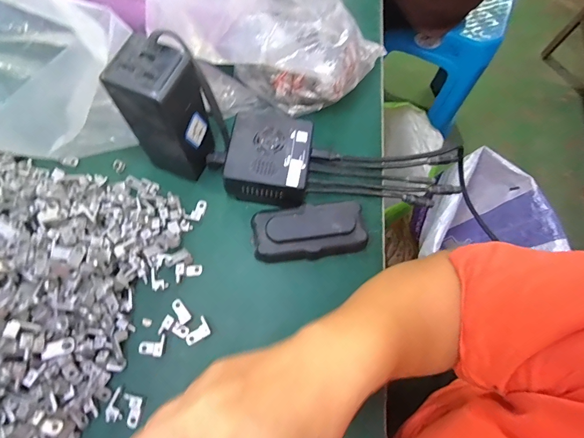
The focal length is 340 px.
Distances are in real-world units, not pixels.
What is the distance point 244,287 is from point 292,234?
0.224 feet

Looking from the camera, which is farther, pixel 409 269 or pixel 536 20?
pixel 536 20

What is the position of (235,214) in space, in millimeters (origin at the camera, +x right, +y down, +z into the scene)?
(-58, -4, 341)

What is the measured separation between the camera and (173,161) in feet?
1.073

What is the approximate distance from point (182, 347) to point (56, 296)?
110 millimetres

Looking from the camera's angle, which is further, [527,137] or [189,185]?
[527,137]

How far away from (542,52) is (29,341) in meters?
1.737

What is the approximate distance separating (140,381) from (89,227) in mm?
146

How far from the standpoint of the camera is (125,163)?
1.155 feet

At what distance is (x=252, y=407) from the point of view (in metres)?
0.165

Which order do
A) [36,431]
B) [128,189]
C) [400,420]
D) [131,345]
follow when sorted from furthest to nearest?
[400,420], [128,189], [131,345], [36,431]

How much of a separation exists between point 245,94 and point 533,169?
56.80 inches

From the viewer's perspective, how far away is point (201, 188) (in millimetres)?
352

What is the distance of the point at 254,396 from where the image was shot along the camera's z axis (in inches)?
6.66

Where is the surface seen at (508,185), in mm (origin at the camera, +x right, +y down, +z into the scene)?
(349, -55, 579)

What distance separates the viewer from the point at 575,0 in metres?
1.437

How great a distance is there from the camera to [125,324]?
29.5 cm

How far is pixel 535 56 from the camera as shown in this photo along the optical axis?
1.383 m

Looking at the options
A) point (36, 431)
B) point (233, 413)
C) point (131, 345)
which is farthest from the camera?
point (131, 345)

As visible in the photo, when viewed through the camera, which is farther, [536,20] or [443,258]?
[536,20]

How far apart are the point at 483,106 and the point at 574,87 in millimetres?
299

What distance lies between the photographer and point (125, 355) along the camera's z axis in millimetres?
289

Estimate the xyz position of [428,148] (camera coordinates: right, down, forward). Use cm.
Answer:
(19.8, -10.3, 51.7)
